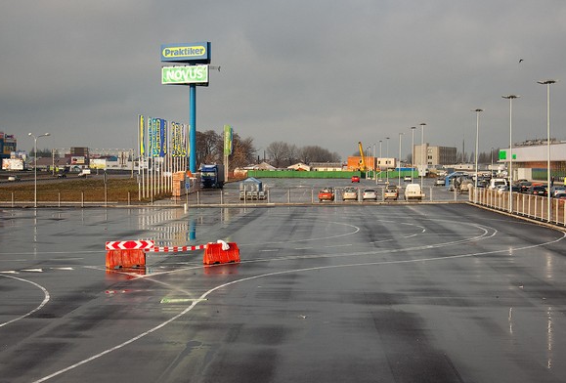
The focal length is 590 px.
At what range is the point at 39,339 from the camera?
47.2 feet

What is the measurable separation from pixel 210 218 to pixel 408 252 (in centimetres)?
2405

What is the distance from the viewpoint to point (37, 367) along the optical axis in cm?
1237

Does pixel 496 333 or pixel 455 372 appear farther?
pixel 496 333

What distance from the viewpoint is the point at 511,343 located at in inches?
550

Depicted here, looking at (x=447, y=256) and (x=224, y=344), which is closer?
(x=224, y=344)

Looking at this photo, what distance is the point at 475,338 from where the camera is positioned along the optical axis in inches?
565

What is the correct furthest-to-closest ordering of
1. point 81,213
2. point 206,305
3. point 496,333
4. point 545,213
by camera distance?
point 81,213
point 545,213
point 206,305
point 496,333

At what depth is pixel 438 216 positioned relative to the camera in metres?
50.9

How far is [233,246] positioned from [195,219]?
75.5 feet

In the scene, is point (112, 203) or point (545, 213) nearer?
point (545, 213)

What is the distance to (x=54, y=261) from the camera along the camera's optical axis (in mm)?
26794

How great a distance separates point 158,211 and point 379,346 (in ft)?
153

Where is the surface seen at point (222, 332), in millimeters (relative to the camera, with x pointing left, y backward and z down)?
(1551, -15061, 3613)

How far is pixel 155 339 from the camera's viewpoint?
47.4 ft

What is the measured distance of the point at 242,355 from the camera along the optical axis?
13204mm

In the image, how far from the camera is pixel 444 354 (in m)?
13.2

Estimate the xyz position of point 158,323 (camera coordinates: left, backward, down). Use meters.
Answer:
(3.37, -15.95, 3.60)

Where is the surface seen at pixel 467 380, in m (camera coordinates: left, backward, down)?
(-3.59, -11.52, 3.68)

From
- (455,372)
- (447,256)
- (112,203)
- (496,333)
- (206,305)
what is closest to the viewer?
(455,372)

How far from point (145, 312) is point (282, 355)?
5.79 metres

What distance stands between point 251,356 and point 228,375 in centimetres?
135

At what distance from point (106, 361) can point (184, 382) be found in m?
2.33
